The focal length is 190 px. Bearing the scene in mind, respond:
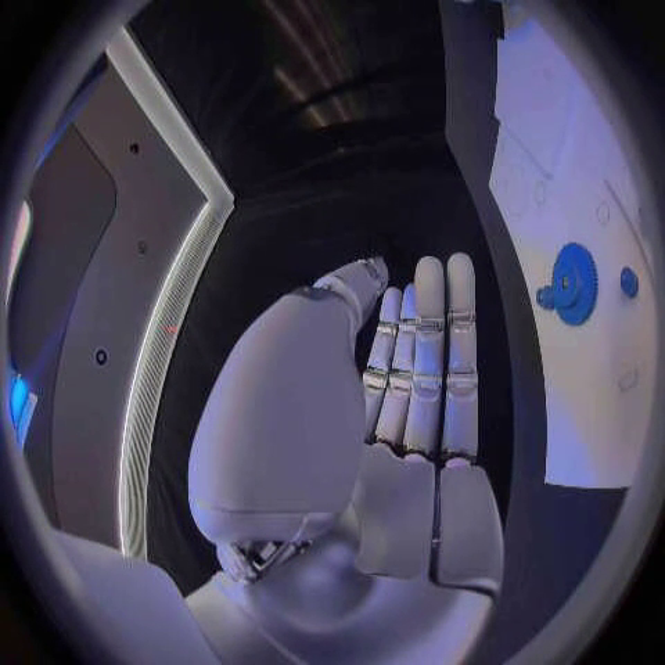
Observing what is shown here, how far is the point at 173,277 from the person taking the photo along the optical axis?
96.9 cm

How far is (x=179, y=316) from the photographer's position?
3.303ft

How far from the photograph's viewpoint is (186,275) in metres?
1.029
